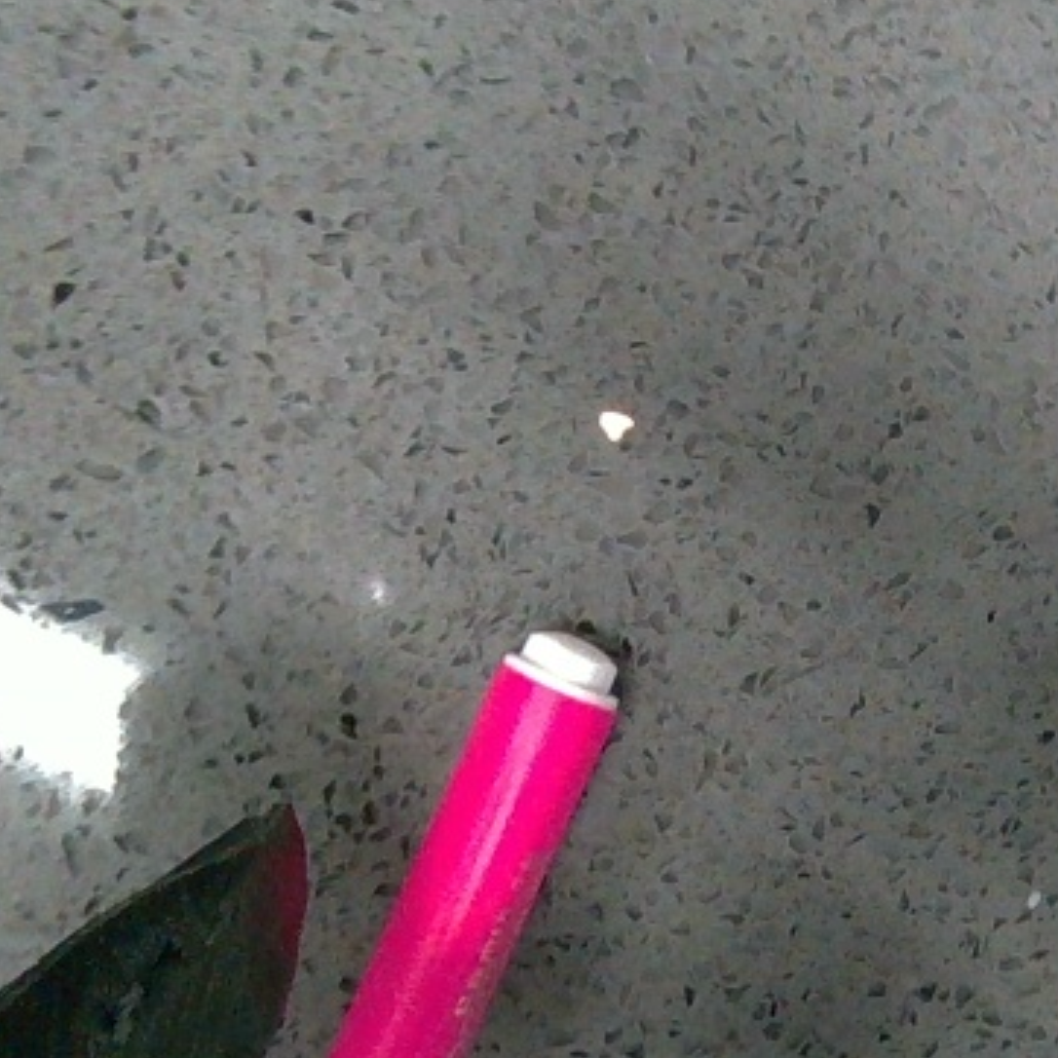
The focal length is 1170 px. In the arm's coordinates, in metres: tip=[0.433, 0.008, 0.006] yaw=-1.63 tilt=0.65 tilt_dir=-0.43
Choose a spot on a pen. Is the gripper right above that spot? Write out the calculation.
Pen: at (442, 992)
Going straight down, the gripper lands at: (643, 816)
Offset right in the image: about -0.024 m
Offset up in the image: about -0.018 m
Image right, in the arm's axes = (cos(yaw), sin(yaw)) = (cos(-1.63), sin(-1.63)) = (-0.059, -0.998)
Image up, in the arm's axes = (-sin(yaw), cos(yaw)) = (0.998, -0.059)
Move = offset right * image right + offset up * image up = -0.024 * (-0.059, -0.998) + (-0.018) * (0.998, -0.059) = (-0.017, 0.025) m
Target = tip + move = (0.433, 0.008) + (-0.017, 0.025) = (0.416, 0.033) m
Distance to move = sqrt((-0.017)^2 + 0.025^2) = 0.030 m
Lined up (within 0.02 m)? 0.030 >= 0.02, so no
